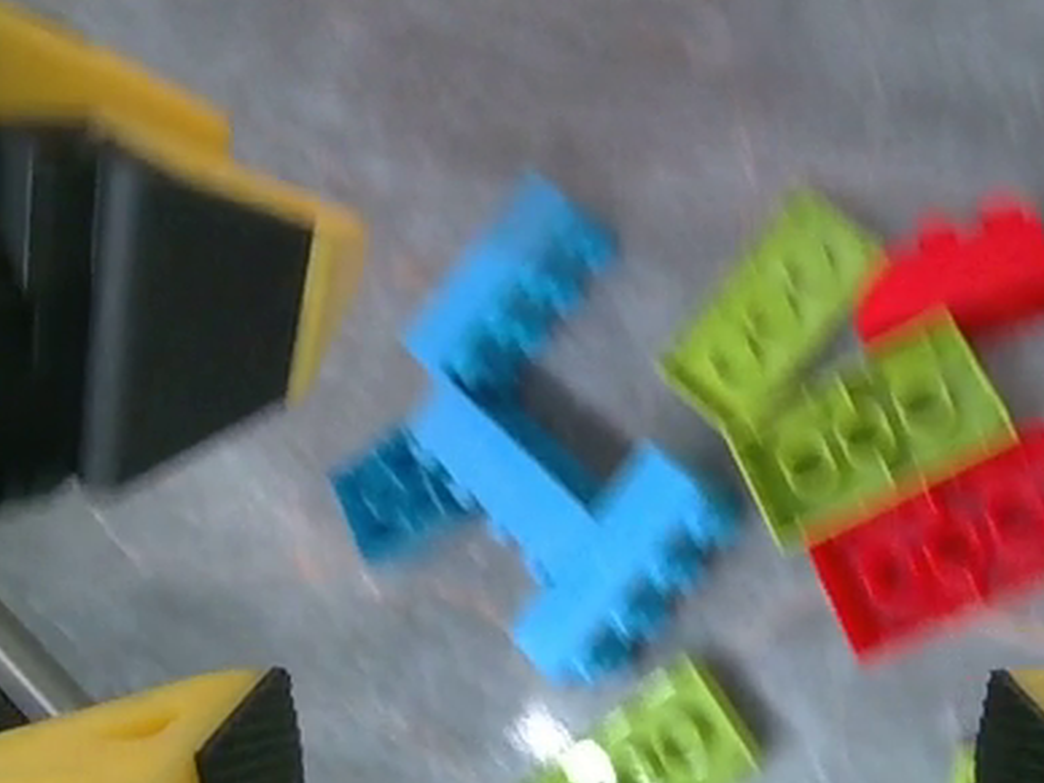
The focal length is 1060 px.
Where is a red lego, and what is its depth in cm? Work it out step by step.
Location: (983, 534)
Edges: (930, 490), (986, 601)
Size in the image = √((986 - 930)² + (601 - 490)²) = 124 px
Physical size ≈ 2.8 cm
Distance = focal length · physical size / size in the image = 1060 · 2.8 / 124 = 23.9 cm
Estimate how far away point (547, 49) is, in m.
0.350
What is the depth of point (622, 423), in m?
0.309
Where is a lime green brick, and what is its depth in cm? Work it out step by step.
Location: (787, 297)
Edges: (697, 408), (847, 218)
Size in the image = √((847 - 697)² + (408 - 218)²) = 242 px
Physical size ≈ 6.5 cm
Distance = focal length · physical size / size in the image = 1060 · 6.5 / 242 = 28.5 cm
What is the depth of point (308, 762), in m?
0.328
